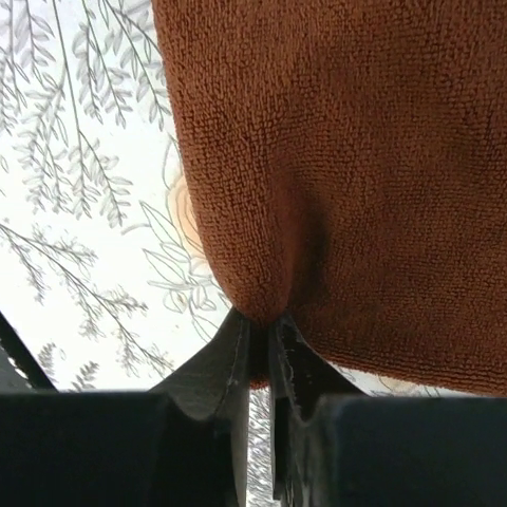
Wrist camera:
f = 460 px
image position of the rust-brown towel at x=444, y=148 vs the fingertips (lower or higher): Higher.
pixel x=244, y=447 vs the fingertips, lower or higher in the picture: Lower.
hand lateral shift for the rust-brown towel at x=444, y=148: Right 4.6 cm.
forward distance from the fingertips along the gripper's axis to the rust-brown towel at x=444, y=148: 1.3 cm.
